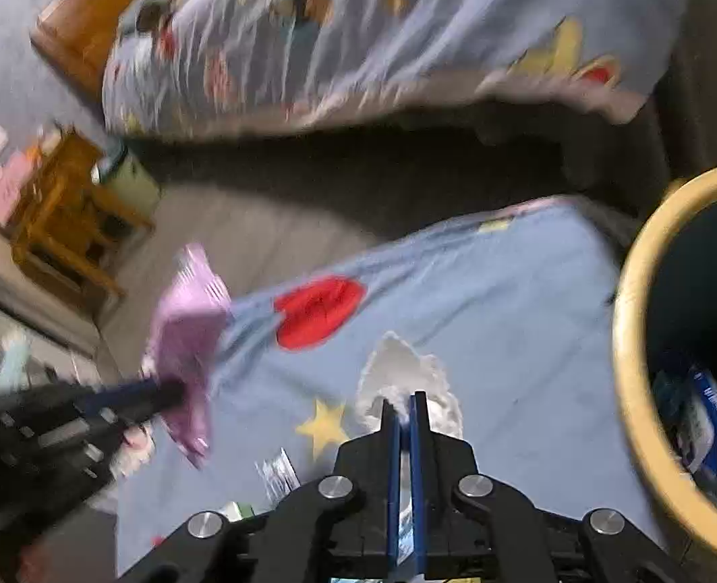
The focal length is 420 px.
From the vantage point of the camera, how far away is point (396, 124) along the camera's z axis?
586 millimetres

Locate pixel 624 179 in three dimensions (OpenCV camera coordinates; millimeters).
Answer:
(283, -125, 370)

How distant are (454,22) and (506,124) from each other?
0.586 feet

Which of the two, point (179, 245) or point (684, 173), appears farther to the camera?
point (179, 245)

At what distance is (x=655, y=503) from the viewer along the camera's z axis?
0.16m

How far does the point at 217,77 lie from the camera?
74.4 cm

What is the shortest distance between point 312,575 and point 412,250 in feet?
0.96

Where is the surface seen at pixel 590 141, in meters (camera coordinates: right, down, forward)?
(0.236, -0.160, 0.362)

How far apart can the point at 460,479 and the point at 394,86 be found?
417 millimetres

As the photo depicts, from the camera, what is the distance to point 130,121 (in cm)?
130.1

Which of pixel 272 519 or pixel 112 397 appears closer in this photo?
pixel 272 519

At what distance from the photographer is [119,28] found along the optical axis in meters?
1.24

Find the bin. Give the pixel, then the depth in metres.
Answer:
[632,297], 0.195 metres

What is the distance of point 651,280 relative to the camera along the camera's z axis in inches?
7.78

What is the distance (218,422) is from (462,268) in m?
0.26

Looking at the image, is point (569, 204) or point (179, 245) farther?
point (179, 245)

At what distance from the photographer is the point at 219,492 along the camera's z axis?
1.071 ft

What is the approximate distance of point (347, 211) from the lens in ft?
2.61
